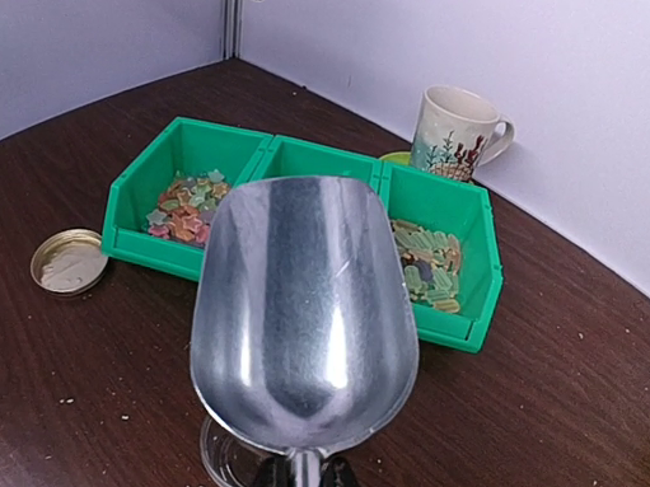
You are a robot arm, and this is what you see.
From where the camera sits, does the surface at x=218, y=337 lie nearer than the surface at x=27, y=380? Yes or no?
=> yes
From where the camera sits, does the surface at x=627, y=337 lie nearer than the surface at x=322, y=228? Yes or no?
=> no
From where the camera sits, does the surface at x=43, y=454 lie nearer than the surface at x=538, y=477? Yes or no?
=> yes
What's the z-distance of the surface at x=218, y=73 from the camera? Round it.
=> 30 inches
